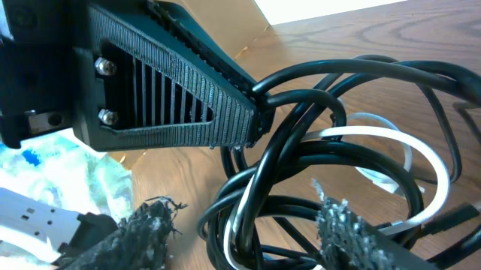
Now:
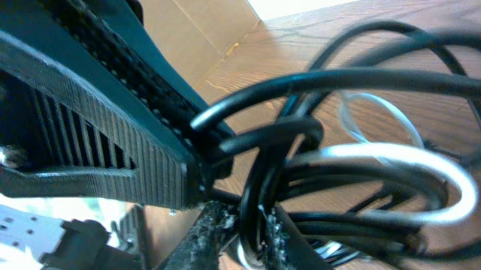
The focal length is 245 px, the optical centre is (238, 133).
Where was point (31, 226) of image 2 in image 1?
[51, 218]
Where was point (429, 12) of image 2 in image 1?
[437, 21]
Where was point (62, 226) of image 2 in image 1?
[77, 218]
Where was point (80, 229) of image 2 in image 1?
[94, 222]
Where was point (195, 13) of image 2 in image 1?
[206, 18]
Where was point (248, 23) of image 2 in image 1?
[257, 28]
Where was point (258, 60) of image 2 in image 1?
[266, 64]
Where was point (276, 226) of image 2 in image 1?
moved
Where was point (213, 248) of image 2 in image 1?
on the gripper
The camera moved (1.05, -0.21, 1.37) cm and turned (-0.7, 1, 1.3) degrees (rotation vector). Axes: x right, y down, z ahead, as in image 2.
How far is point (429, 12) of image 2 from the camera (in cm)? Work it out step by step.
Match in image 1: (437, 21)
Lens distortion: small
Without the rotation = (437, 21) rotated by (0.7, -1, -1.3) degrees = (429, 15)
Disparity in y = 15 − 12 = 3 px, too small to triangulate
Estimated depth ≈ 40.3 cm
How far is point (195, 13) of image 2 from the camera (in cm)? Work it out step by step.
Match in image 1: (206, 18)
Lens distortion: small
Without the rotation = (206, 18) rotated by (0.7, -1, -1.3) degrees = (199, 15)
Disparity in x = 199 − 195 = 4 px, too small to triangulate
Estimated depth ≈ 87.8 cm
